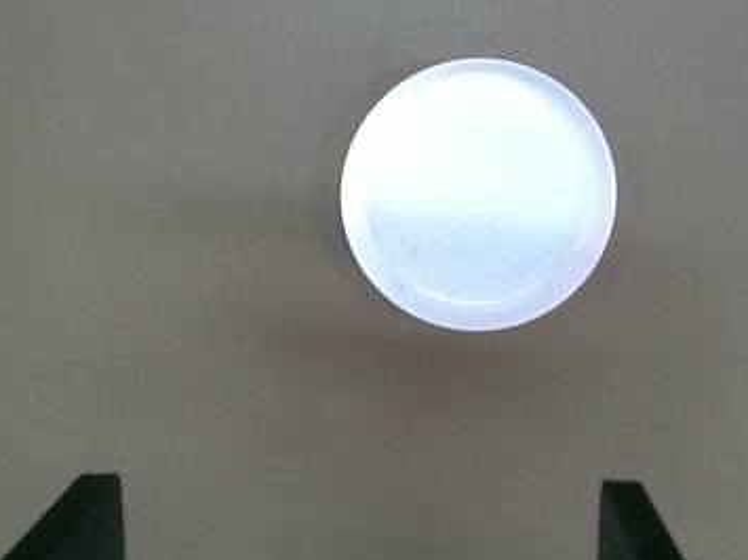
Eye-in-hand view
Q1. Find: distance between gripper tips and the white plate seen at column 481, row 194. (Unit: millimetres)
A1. about 399 mm

